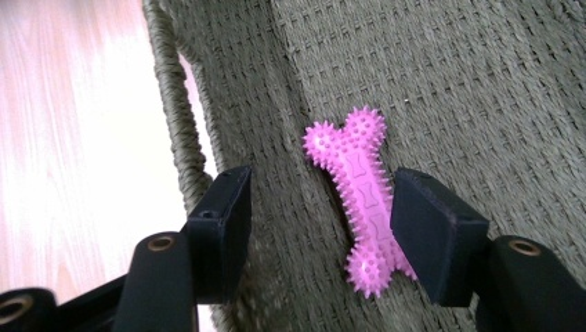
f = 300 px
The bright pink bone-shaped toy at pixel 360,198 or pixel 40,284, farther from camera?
Pixel 40,284 is the farther one.
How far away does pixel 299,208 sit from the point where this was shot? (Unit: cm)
Around 22.4 cm.
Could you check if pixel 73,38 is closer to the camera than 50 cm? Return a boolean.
True
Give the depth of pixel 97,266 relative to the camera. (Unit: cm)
Roughly 24.4 cm from the viewpoint.
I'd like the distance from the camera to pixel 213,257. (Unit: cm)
About 7.1 cm from the camera.
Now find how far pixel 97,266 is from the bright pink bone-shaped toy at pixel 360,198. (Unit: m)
About 0.218 m.
